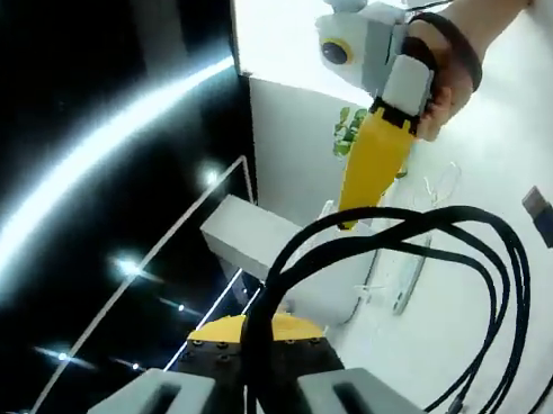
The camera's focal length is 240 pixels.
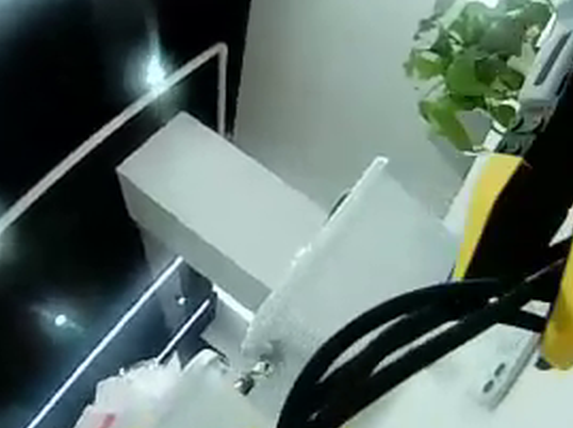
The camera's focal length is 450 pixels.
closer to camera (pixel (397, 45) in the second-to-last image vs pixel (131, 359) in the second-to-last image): pixel (397, 45) in the second-to-last image
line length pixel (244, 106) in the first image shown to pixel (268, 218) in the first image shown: 169 cm
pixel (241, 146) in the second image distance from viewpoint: 492 cm
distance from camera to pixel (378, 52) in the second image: 292 cm
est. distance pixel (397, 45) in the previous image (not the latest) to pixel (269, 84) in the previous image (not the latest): 301 cm
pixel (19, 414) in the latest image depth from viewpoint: 411 cm
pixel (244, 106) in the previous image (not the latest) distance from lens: 327 cm
